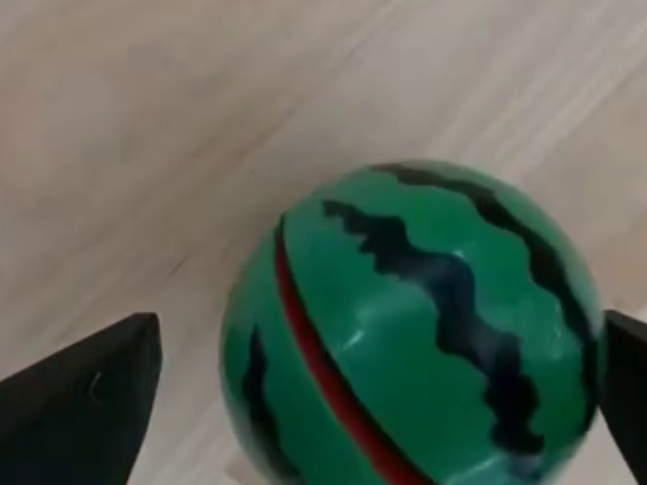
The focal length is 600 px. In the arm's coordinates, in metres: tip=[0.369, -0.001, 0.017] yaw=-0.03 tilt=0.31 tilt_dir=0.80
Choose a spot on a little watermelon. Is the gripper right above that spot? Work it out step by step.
Little watermelon: pixel (413, 352)
Going straight down, the gripper lands at: (370, 335)
Offset right in the image ≈ -0.002 m
Offset up in the image ≈ 0.007 m (as if seen from straight overhead; perspective puts the point's pixel below the landing spot)
Image right, in the arm's axes = (cos(yaw), sin(yaw)) = (cos(-0.03), sin(-0.03)) = (1.000, -0.030)
Image up, in the arm's axes = (-sin(yaw), cos(yaw)) = (0.030, 1.000)
Move = offset right × image right + offset up × image up = -0.002 × (1.000, -0.030) + 0.007 × (0.030, 1.000) = (-0.002, 0.007) m
Target = tip + move = (0.369, -0.001) + (-0.002, 0.007) = (0.367, 0.006) m
Length of the move = √((-0.002)² + 0.007²) = 0.007 m
Lined up (within 0.02 m)? 0.007 < 0.02, so yes
